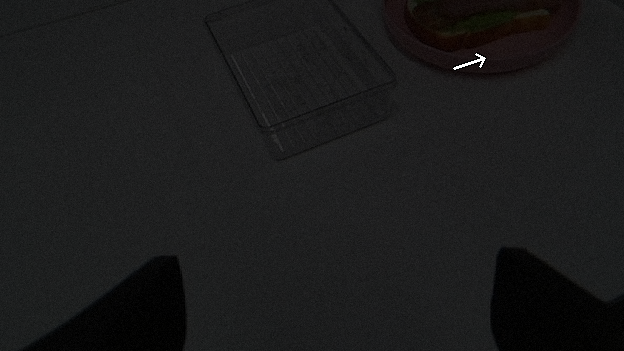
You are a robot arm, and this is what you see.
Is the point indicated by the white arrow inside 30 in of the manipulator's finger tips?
yes

